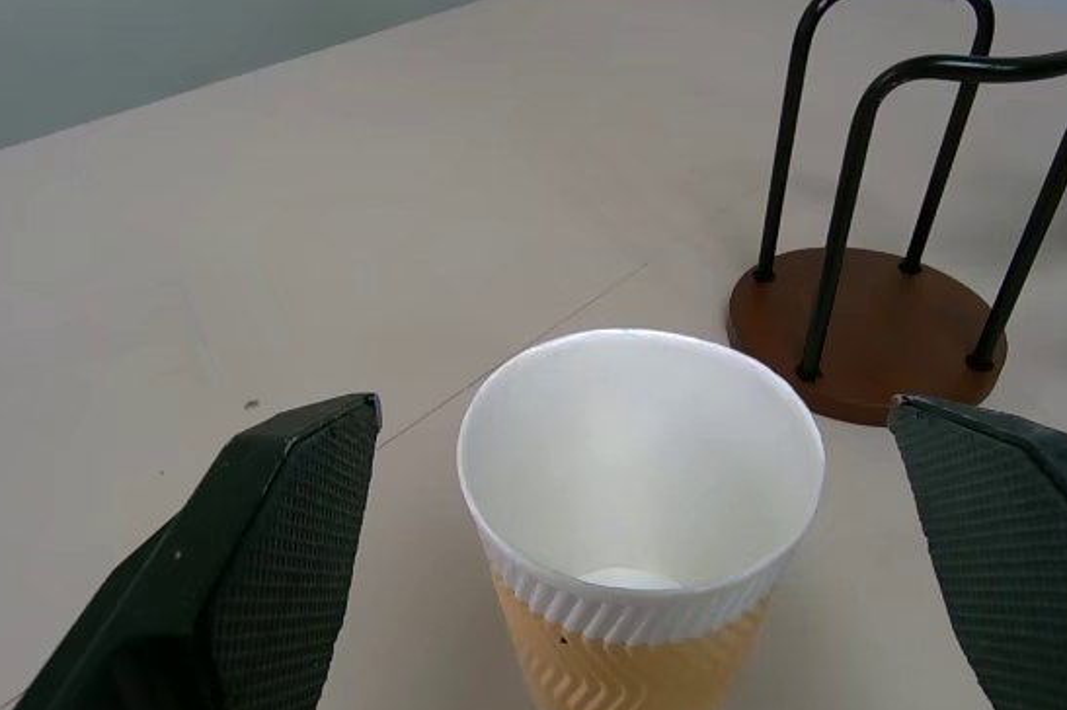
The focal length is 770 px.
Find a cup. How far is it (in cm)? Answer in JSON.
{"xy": [642, 465], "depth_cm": 19.8}
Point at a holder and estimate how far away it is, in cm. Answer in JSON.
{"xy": [911, 332], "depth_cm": 29.8}
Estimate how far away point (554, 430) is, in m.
0.189
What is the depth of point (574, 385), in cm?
18.9
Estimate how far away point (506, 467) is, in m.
0.179
